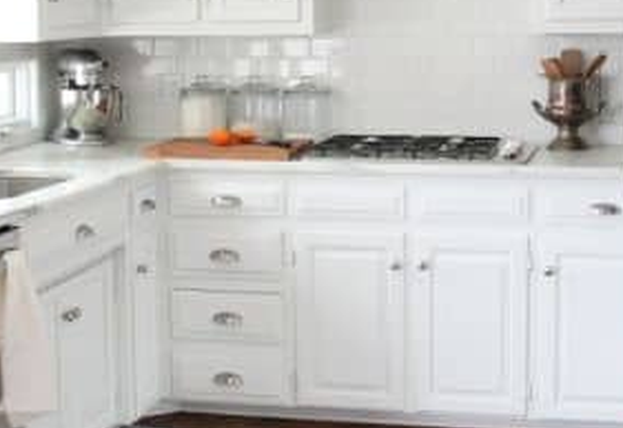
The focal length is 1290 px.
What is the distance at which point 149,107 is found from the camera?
5281 millimetres

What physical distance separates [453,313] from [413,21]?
1.24 m

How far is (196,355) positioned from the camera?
4668 mm

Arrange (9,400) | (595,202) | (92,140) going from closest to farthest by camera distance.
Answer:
(9,400) < (595,202) < (92,140)

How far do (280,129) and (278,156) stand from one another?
62cm

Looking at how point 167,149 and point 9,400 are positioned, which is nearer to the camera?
point 9,400

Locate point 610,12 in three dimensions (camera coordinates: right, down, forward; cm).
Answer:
(106, -71, 448)

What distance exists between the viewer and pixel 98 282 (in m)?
4.20

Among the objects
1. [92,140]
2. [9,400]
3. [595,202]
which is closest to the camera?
[9,400]

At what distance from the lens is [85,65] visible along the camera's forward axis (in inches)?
196

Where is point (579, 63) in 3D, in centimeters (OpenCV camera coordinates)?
(100, -56, 473)

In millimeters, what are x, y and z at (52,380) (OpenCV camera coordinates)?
(-676, 430, 3491)

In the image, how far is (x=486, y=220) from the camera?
4.32 meters

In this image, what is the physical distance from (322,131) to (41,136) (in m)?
1.09

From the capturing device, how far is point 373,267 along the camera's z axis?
443cm

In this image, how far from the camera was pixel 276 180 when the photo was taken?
4492 mm

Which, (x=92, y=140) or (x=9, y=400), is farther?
(x=92, y=140)

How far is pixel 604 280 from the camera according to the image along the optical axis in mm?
4238

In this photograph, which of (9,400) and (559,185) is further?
(559,185)

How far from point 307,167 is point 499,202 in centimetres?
67

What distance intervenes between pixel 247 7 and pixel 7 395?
1927 mm

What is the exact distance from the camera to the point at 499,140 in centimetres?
481

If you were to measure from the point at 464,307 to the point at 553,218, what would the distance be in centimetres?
43
